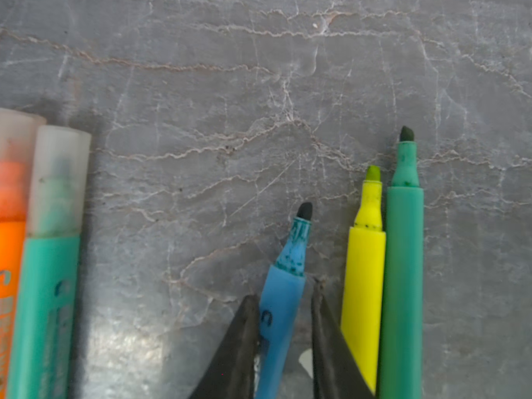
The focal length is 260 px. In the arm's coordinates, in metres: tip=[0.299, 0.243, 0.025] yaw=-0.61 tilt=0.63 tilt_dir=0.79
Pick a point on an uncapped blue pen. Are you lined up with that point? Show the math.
Uncapped blue pen: at (293, 252)
Spot straight below the gripper: (279, 310)
Gap right in the picture ≈ 0.006 m
Gap up in the picture ≈ 0.019 m
Picture right, in the arm's axes = (cos(yaw), sin(yaw)) = (cos(-0.61), sin(-0.61)) = (0.820, -0.573)
Picture up, in the arm's axes = (-sin(yaw), cos(yaw)) = (0.573, 0.820)
Move = gap right × picture right + gap up × picture up = 0.006 × (0.820, -0.573) + 0.019 × (0.573, 0.820) = (0.016, 0.012) m
New position = tip + move = (0.299, 0.243) + (0.016, 0.012) = (0.315, 0.255) m
Length of the move = √(0.016² + 0.012²) = 0.02000 m
Lined up (within 0.02 m)? 0.02000 ≥ 0.02, so no
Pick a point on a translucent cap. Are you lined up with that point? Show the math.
Translucent cap: at (59, 180)
Spot straight below the gripper: (279, 310)
Gap right in the picture ≈ -0.076 m
Gap up in the picture ≈ 0.044 m
Picture right, in the arm's axes = (cos(yaw), sin(yaw)) = (cos(-0.61), sin(-0.61)) = (0.820, -0.573)
Picture up, in the arm's axes = (-sin(yaw), cos(yaw)) = (0.573, 0.820)
Move = gap right × picture right + gap up × picture up = -0.076 × (0.820, -0.573) + 0.044 × (0.573, 0.820) = (-0.037, 0.080) m
New position = tip + move = (0.299, 0.243) + (-0.037, 0.080) = (0.262, 0.323) m
Length of the move = √((-0.037)² + 0.080²) = 0.088 m
Lined up (within 0.02 m)? 0.088 ≥ 0.02, so no
